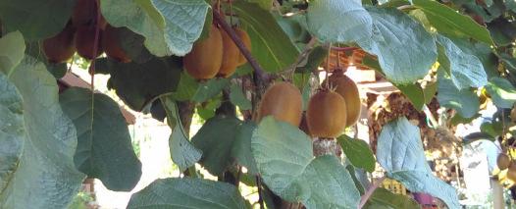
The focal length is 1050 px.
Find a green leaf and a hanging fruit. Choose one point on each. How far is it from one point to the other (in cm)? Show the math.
Green leaf: pixel (102, 139), depth ≈ 127.9 cm
Hanging fruit: pixel (346, 94), depth ≈ 128.2 cm
Difference in the image plane ≈ 30.3 cm
Depth difference = 128.2 − 127.9 = 0.3 cm
Total distance = √(difference in the image plane² + depth difference²) = √(30.3² + 0.3²) = 30.3 cm
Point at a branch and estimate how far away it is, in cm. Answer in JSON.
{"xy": [239, 45], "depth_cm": 127.9}
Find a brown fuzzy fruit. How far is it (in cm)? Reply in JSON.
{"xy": [205, 56], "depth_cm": 127.1}
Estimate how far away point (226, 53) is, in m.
1.306
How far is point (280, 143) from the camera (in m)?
1.123
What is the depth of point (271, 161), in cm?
109.4
